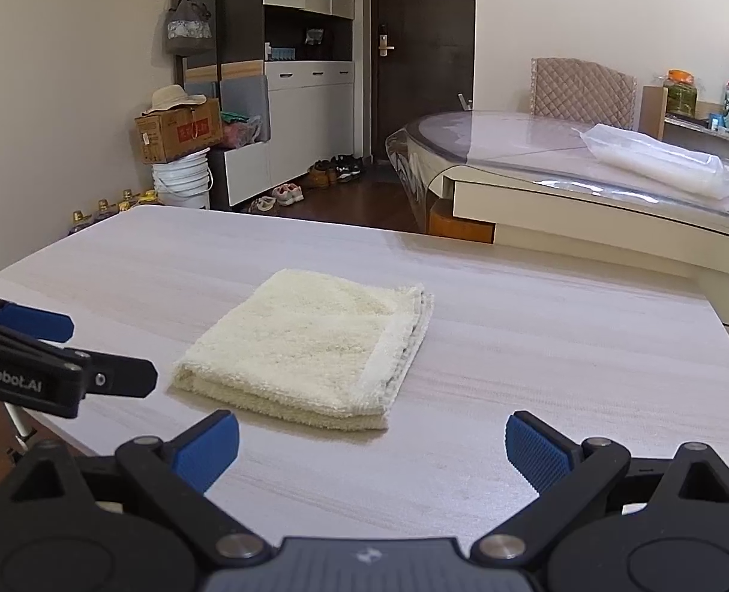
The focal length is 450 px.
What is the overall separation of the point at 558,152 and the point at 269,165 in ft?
7.40

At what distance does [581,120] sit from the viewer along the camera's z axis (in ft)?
4.82

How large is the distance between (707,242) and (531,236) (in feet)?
0.65

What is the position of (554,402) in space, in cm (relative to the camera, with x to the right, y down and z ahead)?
(11.4, 6.3, 24.5)

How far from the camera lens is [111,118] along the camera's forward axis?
1775mm

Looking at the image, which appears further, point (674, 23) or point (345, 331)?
point (674, 23)

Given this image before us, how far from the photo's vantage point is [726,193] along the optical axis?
13.83 inches

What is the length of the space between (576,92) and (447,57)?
6.268 feet

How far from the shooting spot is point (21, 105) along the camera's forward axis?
4.283ft

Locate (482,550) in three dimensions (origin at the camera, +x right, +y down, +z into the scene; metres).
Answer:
(0.017, 0.036, 0.054)

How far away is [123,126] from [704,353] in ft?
7.62

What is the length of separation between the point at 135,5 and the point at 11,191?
110.6 cm

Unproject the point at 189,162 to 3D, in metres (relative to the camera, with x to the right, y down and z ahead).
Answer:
(-0.856, -0.657, 1.998)

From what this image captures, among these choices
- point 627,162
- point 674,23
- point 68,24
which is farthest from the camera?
point 68,24

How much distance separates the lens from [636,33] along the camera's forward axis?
1290 mm

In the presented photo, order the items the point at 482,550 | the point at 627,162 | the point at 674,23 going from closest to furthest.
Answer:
the point at 482,550, the point at 627,162, the point at 674,23

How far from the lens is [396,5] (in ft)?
9.82

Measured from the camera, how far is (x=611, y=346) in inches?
11.56

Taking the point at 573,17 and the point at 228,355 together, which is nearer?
the point at 228,355

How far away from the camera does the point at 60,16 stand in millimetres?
1311

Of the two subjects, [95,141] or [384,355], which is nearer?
[384,355]

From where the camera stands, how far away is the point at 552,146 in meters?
0.54

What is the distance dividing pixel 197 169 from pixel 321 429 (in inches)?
83.13
